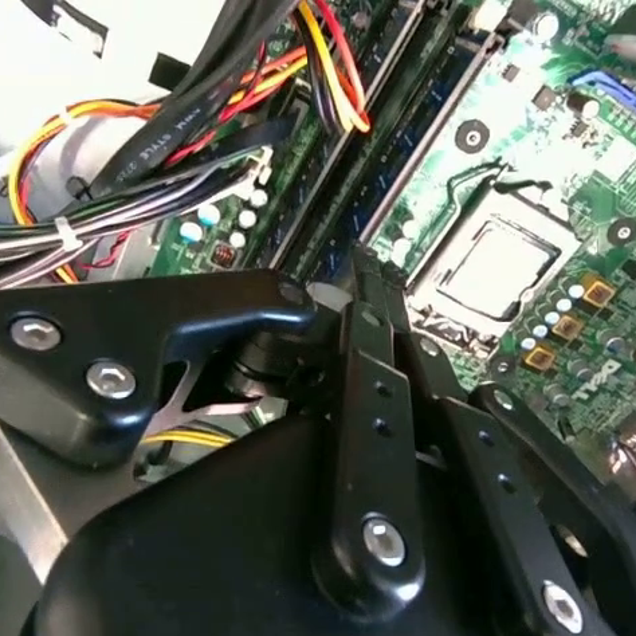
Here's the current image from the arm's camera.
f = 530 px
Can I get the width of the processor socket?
5.6 cm
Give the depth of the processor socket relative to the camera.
20.1 cm
